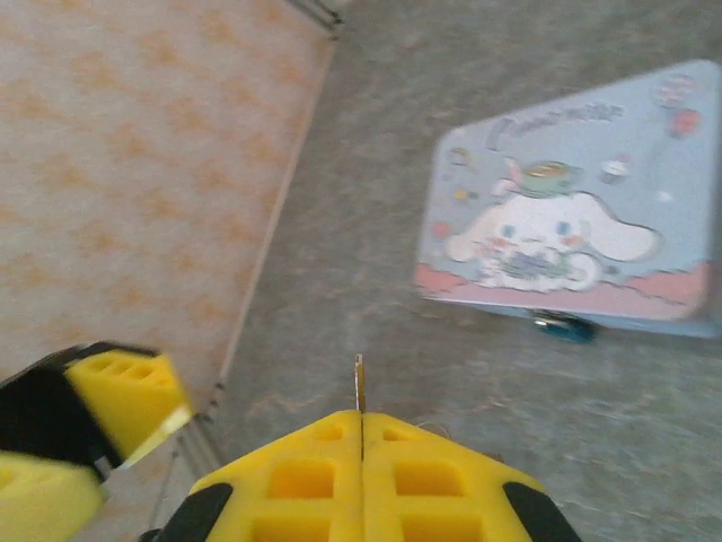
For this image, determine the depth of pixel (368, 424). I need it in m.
0.083
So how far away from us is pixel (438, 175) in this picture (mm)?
328
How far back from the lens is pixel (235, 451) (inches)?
23.8
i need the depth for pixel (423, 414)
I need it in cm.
37.7
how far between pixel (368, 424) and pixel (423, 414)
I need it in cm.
31.3
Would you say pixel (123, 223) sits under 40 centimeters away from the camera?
no
